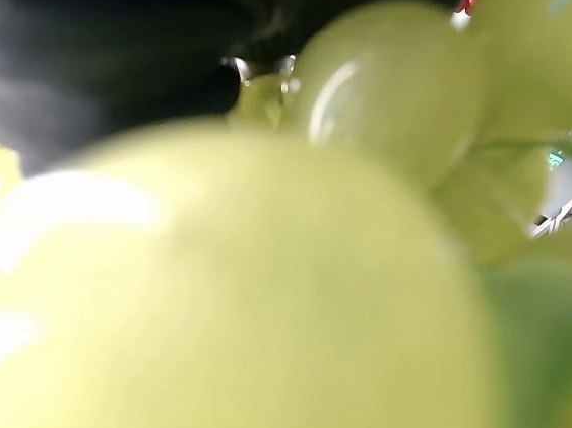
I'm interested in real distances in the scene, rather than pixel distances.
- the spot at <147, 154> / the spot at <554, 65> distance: 8 cm
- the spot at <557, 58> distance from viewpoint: 6 cm
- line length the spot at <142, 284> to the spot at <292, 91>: 5 cm
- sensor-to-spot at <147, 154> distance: 7 cm
